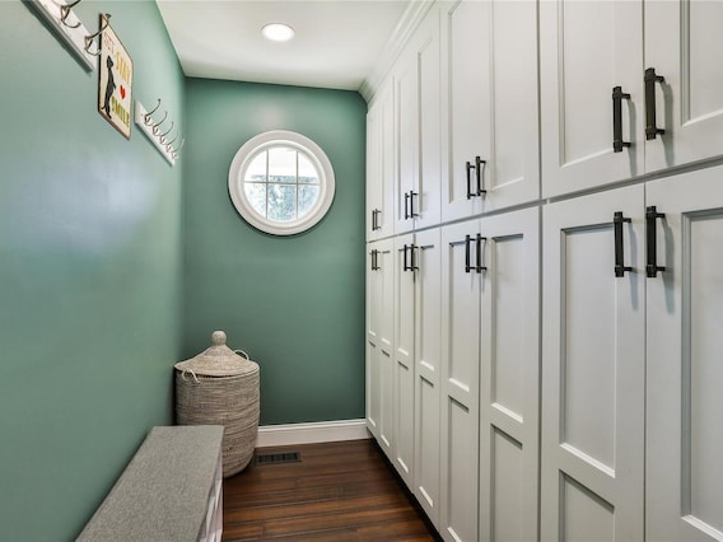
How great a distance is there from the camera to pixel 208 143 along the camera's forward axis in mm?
3099

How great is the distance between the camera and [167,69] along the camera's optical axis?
2431 mm

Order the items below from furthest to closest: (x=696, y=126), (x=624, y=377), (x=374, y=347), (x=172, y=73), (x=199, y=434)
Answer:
1. (x=374, y=347)
2. (x=172, y=73)
3. (x=199, y=434)
4. (x=624, y=377)
5. (x=696, y=126)

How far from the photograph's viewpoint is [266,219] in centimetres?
319

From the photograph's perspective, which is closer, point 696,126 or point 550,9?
point 696,126

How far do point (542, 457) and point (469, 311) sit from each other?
0.57m

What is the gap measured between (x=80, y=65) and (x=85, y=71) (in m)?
0.04

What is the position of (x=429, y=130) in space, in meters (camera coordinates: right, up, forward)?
(0.31, 0.63, 2.02)

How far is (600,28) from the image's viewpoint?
1003 millimetres

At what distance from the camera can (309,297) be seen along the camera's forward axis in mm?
3250

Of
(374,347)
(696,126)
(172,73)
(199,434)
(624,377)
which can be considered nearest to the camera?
(696,126)

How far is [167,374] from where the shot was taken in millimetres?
2441

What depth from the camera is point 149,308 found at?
2018mm

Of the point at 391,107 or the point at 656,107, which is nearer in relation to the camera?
the point at 656,107

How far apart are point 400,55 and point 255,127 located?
48.0 inches

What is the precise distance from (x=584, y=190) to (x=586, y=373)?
1.43 feet

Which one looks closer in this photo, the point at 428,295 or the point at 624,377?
the point at 624,377

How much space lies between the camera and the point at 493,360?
147 centimetres

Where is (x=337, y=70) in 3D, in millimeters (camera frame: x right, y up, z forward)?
(-154, 1322, 2963)

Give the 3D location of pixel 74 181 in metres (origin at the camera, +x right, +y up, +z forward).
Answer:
(-0.74, 0.23, 1.18)

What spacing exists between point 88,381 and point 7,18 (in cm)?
90

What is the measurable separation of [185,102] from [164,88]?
0.73 metres

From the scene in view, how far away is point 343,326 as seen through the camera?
10.8ft
